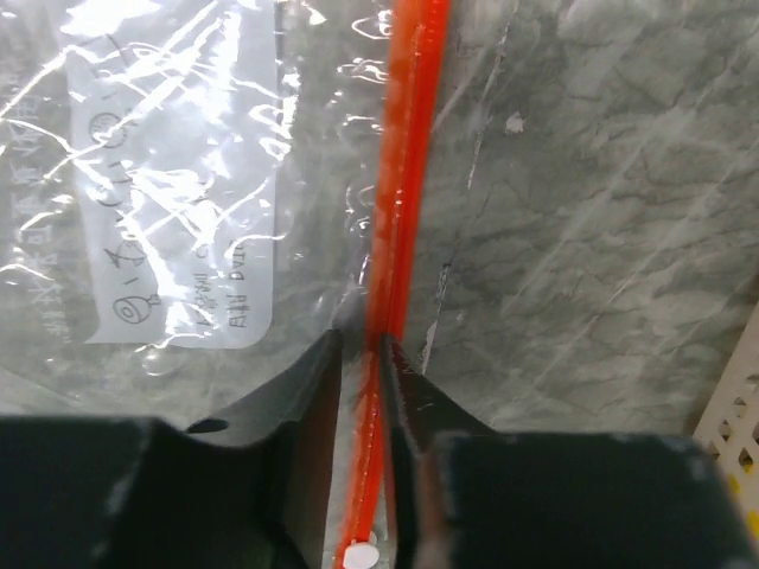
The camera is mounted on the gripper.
1. Is the white basket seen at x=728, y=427 on the left or right of the gripper as seen in the photo? Tell me briefly.
Right for the white basket.
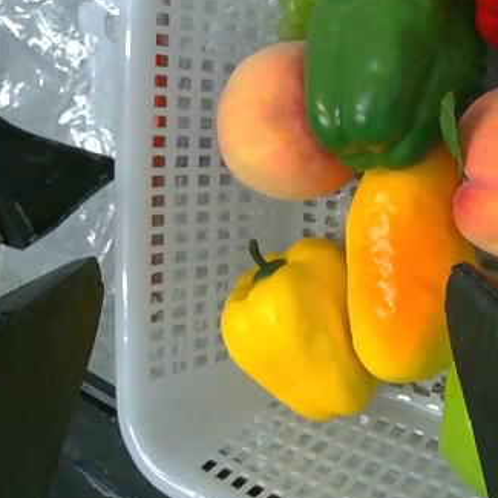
2. Is the white basket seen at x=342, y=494 on the left or right of the gripper as seen in the photo? Tell me briefly.
Right for the white basket.
